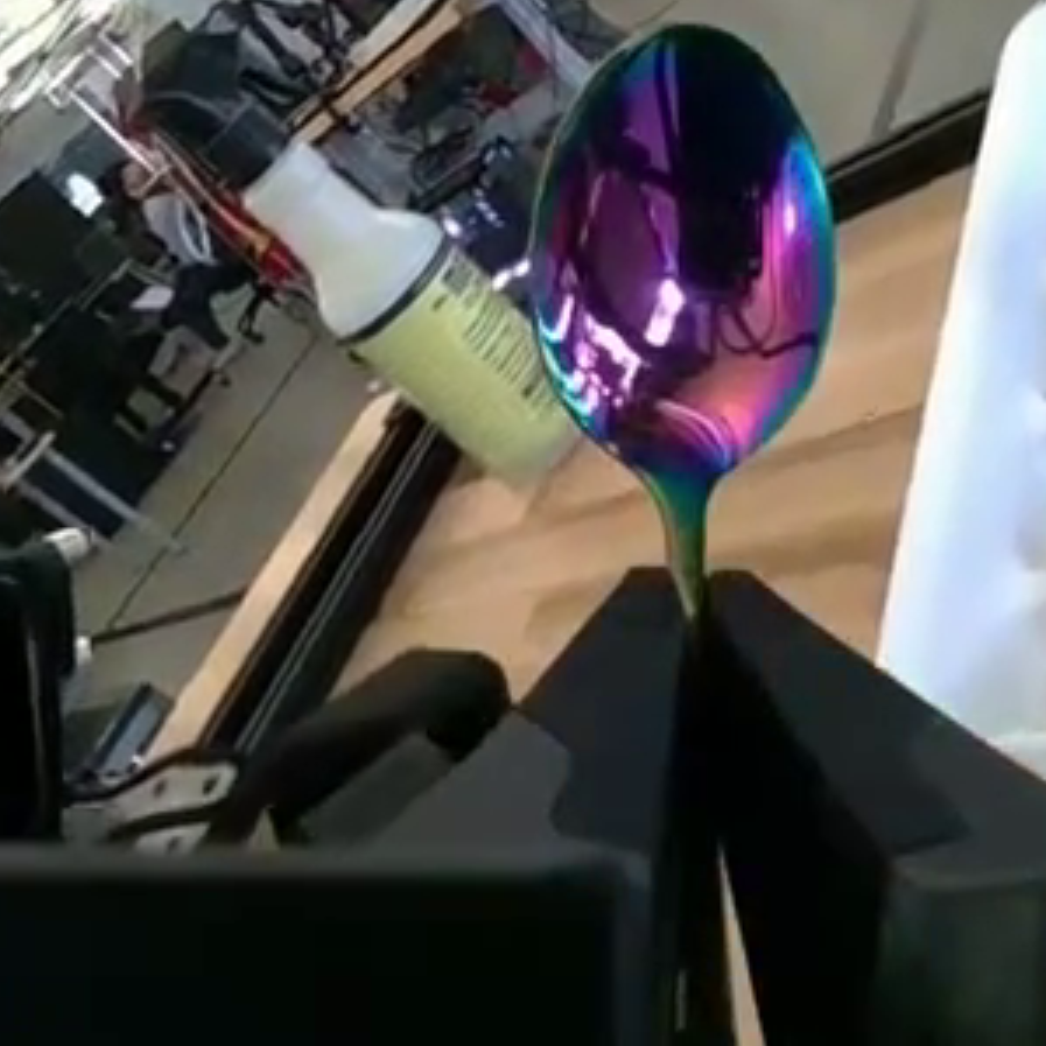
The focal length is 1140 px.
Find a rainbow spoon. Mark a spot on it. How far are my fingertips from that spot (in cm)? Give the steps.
Where the fingertips would meet: at (700, 617), depth ~ 10.9 cm
Rainbow spoon: at (680, 257), depth ~ 10.6 cm
Ahead = object depth - fingertip depth = 10.6 - 10.9 = -0.3 cm
Right of the fingertips ~ -0.2 cm
Down from the fingertips ~ -3.4 cm
Distance = sqrt(ahead**2 + right**2 + down**2) = sqrt((-0.3)**2 + (-0.2)**2 + (-3.4)**2) = 3.4 cm
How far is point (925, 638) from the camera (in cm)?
26.0
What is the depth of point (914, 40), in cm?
317.5
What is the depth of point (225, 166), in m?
0.49
